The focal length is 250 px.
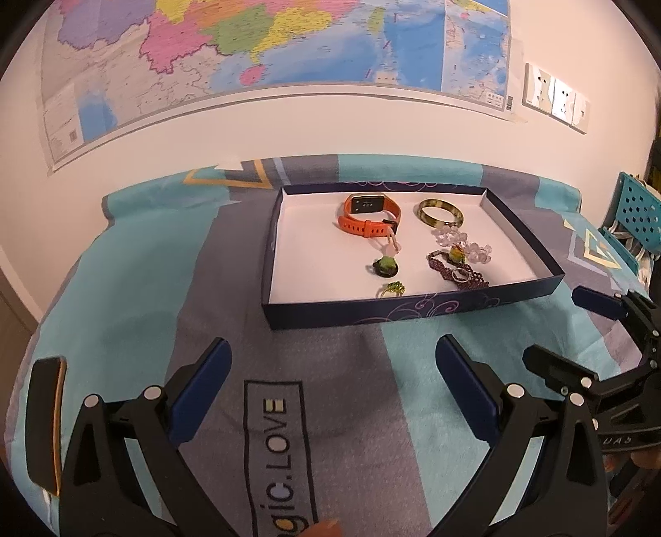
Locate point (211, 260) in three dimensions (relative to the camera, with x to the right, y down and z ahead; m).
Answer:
(-0.124, -0.006, 0.241)

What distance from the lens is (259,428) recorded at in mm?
129

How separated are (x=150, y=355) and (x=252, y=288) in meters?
0.11

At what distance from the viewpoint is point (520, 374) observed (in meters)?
0.15

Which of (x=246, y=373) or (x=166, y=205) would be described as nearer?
(x=246, y=373)

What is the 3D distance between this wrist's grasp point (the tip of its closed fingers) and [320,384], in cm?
5.0

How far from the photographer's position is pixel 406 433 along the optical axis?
0.418ft

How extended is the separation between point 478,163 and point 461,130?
0.236 feet

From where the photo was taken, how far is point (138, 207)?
0.33m

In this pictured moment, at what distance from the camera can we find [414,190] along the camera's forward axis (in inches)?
12.37

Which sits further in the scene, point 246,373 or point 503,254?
point 503,254

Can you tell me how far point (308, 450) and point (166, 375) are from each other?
117 millimetres

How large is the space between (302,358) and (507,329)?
175 mm

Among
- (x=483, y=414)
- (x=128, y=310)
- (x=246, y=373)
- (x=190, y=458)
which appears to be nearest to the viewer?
(x=483, y=414)

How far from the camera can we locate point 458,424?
12.7 centimetres

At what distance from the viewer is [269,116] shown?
12.18 inches

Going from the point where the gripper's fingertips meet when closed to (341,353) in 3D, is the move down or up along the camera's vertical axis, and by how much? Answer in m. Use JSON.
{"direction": "down", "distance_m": 0.027}

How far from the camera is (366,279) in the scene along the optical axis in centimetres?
22.3

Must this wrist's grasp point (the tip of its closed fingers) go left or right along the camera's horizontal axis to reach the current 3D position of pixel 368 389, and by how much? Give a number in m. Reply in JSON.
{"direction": "right", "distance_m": 0.024}

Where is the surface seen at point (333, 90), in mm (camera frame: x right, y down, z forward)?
(1, -245, 292)

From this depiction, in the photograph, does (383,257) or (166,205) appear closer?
(383,257)

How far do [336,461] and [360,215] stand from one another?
0.842ft

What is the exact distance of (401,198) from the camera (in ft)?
1.04

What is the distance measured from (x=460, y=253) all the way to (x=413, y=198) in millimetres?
119

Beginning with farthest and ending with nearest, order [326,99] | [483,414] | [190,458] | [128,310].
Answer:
[326,99], [128,310], [190,458], [483,414]

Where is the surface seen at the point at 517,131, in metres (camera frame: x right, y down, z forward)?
(0.343, -0.250, 0.327)

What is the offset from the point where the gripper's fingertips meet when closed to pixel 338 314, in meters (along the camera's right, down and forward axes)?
(0.005, -0.001, 0.046)
